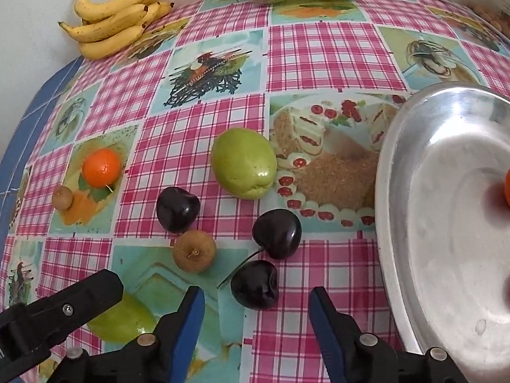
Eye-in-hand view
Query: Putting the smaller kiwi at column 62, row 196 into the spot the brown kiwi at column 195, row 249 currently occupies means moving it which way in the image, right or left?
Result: right
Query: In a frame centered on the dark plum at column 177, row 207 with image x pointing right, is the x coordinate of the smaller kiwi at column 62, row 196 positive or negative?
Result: negative
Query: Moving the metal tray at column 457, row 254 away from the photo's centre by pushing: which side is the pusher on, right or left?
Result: left
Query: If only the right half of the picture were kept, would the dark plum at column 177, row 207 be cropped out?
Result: yes
